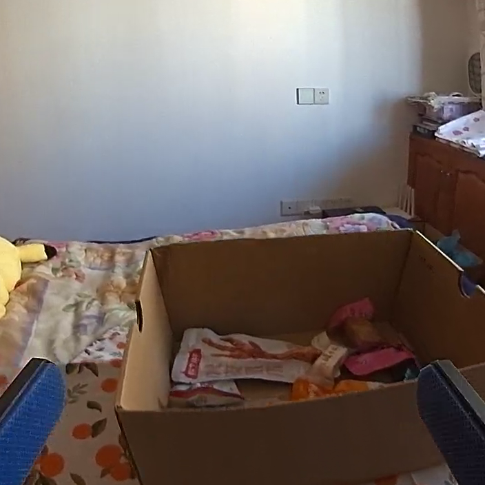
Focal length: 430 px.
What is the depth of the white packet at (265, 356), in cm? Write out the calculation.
Actual size ≈ 14.6 cm
Endpoints: (176, 356), (318, 356)
Apparent size = 318 − 176 = 142 px
Distance = focal length × actual size / apparent size = 430 × 14.6 / 142 = 44.2 cm
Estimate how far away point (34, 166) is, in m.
1.884
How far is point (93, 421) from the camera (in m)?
0.359
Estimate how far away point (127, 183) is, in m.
2.004
